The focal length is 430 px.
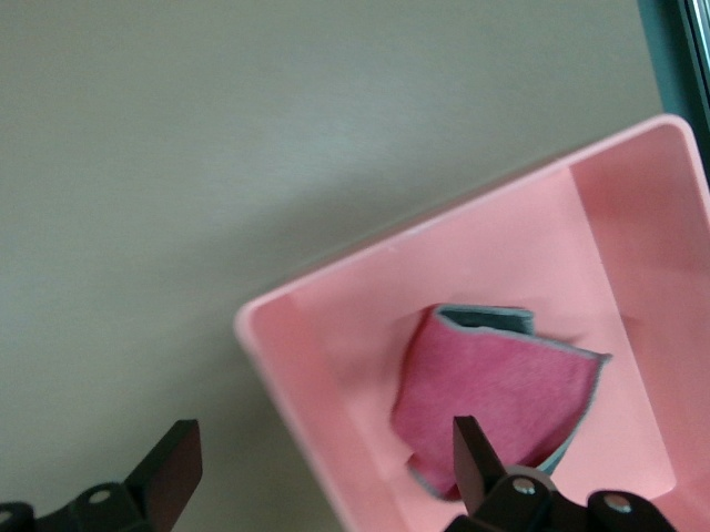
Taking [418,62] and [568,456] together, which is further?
[568,456]

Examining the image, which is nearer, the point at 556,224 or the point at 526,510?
the point at 526,510

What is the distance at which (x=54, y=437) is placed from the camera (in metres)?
0.33

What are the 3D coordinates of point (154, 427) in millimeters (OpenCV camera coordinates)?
(-158, 125, 333)

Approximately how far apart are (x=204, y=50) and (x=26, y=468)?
0.34 metres

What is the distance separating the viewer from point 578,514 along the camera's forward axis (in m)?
0.10

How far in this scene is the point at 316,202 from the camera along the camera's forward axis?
30.6 centimetres

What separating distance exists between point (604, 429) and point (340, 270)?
0.831 feet

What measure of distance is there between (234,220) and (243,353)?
100mm

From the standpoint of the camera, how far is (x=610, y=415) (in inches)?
13.63

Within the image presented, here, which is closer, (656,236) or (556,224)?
(656,236)

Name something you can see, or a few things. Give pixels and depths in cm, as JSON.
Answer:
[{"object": "cloth", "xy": [504, 395], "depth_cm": 31.0}, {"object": "bin", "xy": [333, 444], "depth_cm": 27.0}]

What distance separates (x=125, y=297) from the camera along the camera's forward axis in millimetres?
313

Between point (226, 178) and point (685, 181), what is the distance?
276mm

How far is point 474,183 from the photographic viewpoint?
0.31 m

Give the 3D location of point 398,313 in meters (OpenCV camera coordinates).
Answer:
(0.031, 0.034, 0.322)

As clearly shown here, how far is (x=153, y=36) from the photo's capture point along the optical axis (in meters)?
0.28

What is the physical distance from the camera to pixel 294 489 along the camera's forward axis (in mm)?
347
